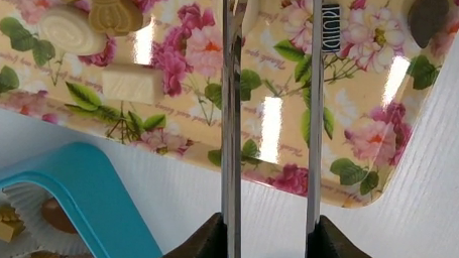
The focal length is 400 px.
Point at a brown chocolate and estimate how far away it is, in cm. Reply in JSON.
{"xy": [51, 212], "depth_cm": 27.9}
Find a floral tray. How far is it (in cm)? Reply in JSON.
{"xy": [379, 79], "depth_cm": 23.9}
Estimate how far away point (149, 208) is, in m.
0.296
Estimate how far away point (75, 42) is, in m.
0.233
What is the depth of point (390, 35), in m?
0.228
